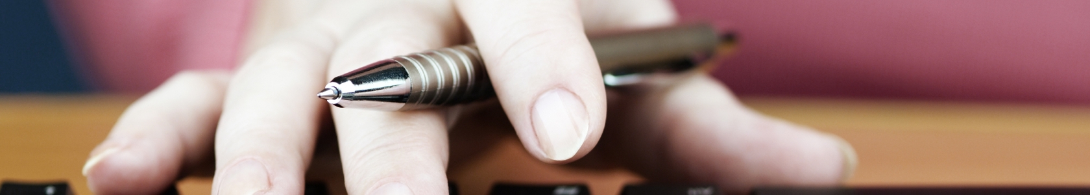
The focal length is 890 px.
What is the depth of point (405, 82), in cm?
21.9
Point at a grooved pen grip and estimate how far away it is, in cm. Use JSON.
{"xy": [445, 77], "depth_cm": 23.1}
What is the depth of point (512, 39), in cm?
25.9
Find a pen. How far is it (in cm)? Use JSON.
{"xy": [474, 83], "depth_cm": 25.4}
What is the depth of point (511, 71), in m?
0.25
